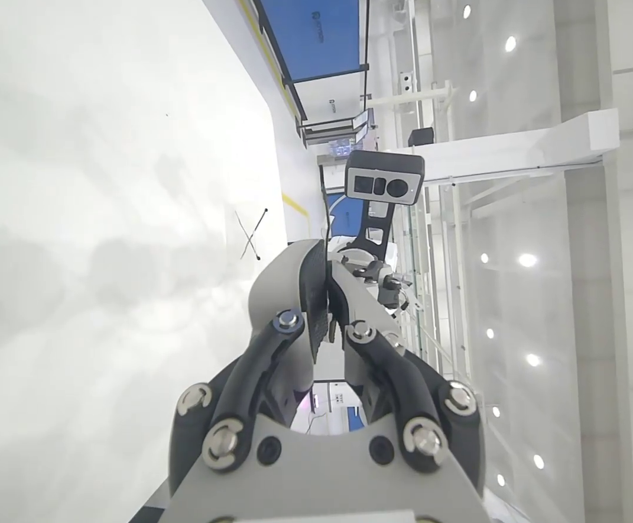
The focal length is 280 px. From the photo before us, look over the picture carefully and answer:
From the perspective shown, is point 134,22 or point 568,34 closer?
point 134,22

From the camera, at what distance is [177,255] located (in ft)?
0.997

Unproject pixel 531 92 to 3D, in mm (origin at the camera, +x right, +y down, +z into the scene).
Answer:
(2457, -1935, 2923)

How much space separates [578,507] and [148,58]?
4775 mm

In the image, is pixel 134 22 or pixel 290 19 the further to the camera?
pixel 290 19

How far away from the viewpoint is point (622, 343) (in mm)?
2273

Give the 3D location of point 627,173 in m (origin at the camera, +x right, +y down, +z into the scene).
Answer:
(2.775, -0.797, 2.206)

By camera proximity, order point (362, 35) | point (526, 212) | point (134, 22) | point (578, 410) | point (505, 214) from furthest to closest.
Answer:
1. point (505, 214)
2. point (526, 212)
3. point (578, 410)
4. point (362, 35)
5. point (134, 22)

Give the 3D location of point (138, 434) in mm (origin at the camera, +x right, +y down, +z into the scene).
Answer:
(-151, 145, 227)

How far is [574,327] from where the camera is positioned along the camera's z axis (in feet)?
9.116

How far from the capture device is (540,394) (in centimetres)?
322.3

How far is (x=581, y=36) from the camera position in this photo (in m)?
2.418

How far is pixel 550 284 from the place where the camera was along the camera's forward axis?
3.025 metres

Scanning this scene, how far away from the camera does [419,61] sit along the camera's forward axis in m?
4.161

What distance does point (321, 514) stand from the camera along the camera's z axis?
0.161 ft

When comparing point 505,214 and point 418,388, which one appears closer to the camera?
point 418,388

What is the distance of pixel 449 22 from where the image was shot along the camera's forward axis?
3970mm

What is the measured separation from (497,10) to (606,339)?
412.7cm

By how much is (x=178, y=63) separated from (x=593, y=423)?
4.292 m

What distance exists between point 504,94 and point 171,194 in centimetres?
450.3

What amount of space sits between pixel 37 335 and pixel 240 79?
52.6 centimetres

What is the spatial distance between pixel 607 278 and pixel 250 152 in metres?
3.658

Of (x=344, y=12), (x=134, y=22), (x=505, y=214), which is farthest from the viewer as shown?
(x=505, y=214)
